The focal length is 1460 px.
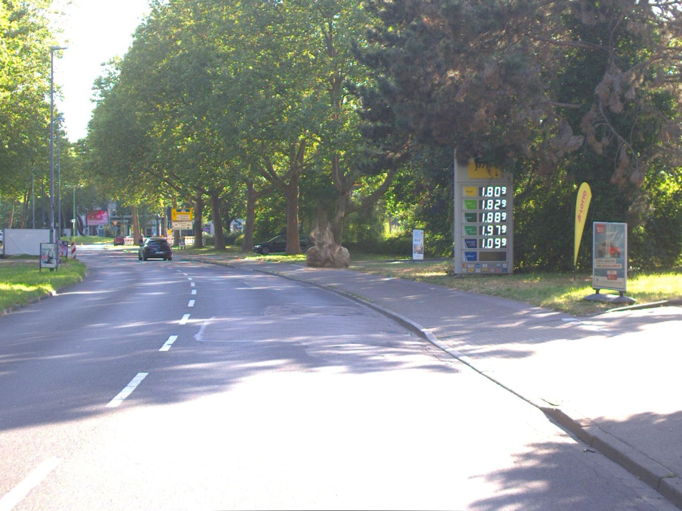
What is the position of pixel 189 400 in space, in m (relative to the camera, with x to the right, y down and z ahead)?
(-1.38, 1.31, 13.27)

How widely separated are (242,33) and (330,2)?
20.3 ft

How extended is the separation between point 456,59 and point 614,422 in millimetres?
25387

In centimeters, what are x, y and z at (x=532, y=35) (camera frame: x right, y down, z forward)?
(475, -545, 3632)

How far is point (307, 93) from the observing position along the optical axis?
75.3 meters

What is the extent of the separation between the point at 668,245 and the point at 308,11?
34229 mm

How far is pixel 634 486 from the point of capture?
8.96 m

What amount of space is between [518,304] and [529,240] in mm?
16185

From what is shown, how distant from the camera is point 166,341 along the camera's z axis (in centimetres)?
2017

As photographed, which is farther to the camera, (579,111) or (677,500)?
(579,111)

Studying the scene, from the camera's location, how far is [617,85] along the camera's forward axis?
34.9 meters

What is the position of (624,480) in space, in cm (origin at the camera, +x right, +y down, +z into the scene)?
(179, 141, 928)

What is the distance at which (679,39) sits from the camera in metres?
42.2

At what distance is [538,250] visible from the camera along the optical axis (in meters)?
45.9

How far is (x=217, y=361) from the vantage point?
55.5 ft

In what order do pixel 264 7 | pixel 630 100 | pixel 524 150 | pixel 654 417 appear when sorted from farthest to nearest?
pixel 264 7 → pixel 524 150 → pixel 630 100 → pixel 654 417

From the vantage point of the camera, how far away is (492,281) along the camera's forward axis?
3866 centimetres

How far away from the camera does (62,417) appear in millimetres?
12055

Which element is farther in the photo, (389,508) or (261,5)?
(261,5)

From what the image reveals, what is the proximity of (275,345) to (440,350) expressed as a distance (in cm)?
224

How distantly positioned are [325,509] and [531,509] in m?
1.15

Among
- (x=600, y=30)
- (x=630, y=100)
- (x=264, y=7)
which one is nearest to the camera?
(x=630, y=100)

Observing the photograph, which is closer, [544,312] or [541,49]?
[544,312]
